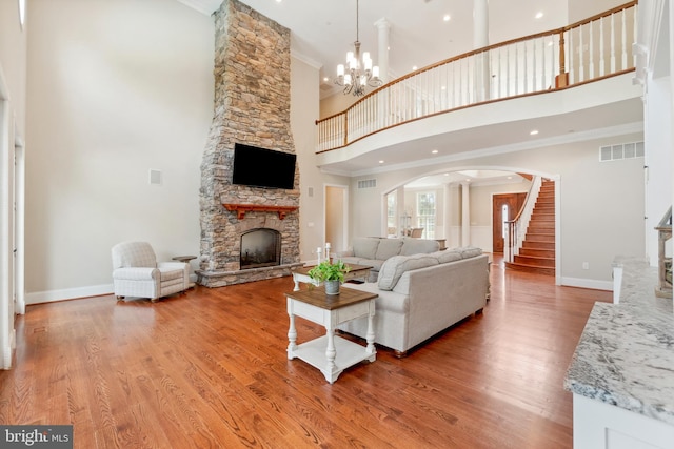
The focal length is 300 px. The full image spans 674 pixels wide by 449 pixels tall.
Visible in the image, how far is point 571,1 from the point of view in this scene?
543 cm

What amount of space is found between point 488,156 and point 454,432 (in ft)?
20.5

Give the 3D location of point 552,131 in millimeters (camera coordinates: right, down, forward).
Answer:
(3942, -1696, 5402)

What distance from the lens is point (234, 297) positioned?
501 cm

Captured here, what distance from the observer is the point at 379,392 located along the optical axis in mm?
2211

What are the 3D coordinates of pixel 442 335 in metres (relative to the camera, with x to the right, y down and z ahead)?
(1.19, 1.26, 3.33)

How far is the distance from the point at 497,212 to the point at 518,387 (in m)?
10.4

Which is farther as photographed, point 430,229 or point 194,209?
point 430,229

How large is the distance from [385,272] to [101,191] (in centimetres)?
505

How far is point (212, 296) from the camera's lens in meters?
5.08

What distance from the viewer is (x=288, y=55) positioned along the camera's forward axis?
7.11m

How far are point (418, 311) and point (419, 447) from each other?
4.39ft

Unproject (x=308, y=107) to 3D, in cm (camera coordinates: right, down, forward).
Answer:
(-81, -326, 824)

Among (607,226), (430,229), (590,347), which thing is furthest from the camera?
(430,229)

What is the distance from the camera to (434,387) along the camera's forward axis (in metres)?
2.28

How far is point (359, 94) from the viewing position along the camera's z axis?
5949 millimetres

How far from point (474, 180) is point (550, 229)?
12.4ft

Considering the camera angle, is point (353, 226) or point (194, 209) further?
point (353, 226)

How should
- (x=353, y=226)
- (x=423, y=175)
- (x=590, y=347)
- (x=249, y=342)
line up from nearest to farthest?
(x=590, y=347)
(x=249, y=342)
(x=423, y=175)
(x=353, y=226)

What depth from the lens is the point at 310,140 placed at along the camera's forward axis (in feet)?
27.0

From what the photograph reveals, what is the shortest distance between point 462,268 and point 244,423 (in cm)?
281

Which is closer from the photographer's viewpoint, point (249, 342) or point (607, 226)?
point (249, 342)

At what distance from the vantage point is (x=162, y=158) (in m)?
5.68
